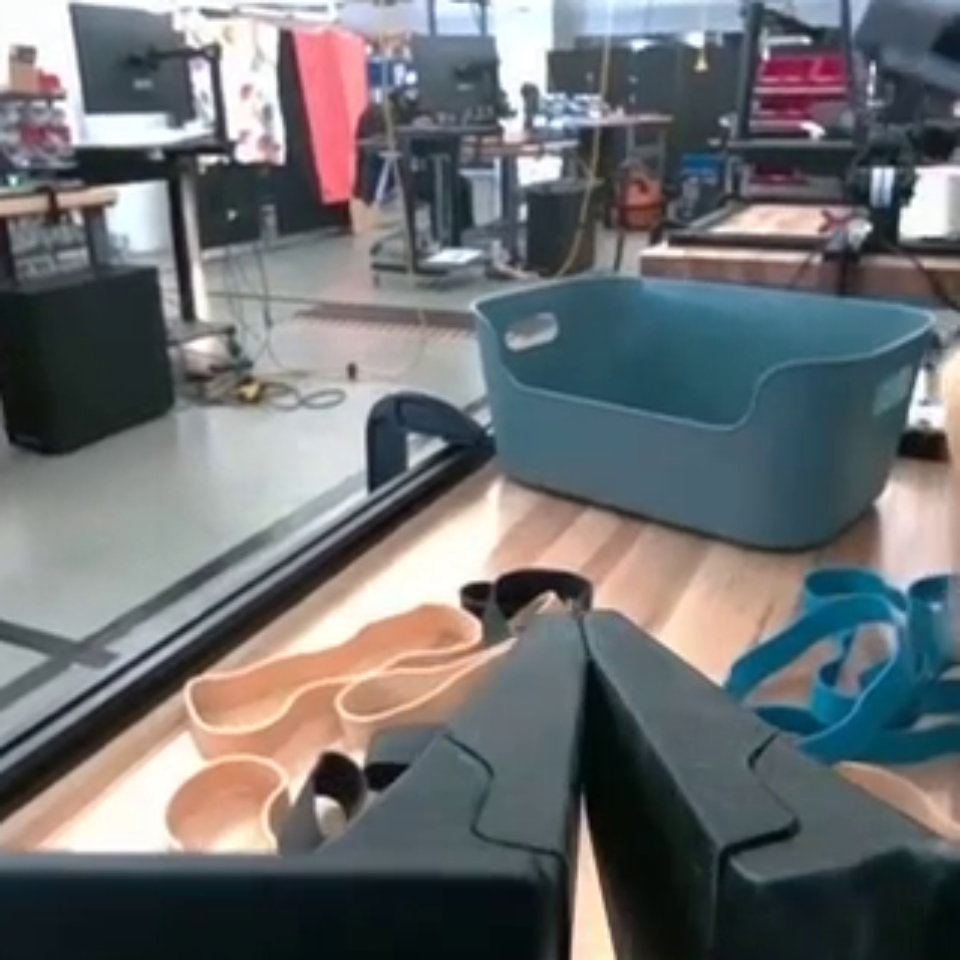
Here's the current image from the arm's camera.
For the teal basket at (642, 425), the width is 0.256m.
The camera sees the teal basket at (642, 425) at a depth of 0.593m.
